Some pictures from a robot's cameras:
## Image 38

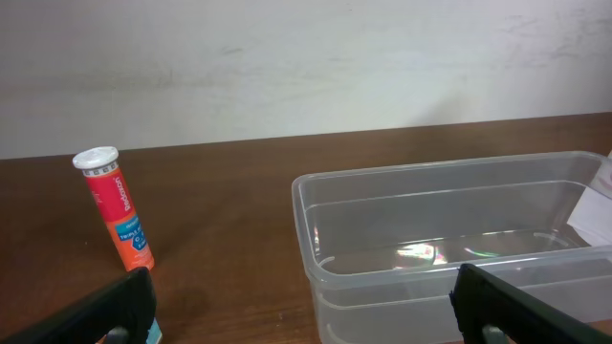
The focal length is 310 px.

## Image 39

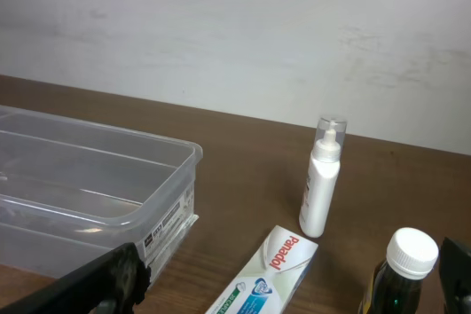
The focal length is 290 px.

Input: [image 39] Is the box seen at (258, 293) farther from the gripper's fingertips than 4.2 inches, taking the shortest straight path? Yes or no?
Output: yes
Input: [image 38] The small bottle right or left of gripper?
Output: left
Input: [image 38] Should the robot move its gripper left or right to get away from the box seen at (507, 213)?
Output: left
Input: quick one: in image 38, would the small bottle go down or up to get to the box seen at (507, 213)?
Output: down
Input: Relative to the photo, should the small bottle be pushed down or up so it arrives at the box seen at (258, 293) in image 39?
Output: down
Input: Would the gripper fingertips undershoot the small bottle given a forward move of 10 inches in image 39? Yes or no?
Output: no
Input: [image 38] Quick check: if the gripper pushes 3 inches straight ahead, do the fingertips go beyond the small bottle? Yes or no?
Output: no
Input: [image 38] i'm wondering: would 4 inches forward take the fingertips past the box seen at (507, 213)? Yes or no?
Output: no
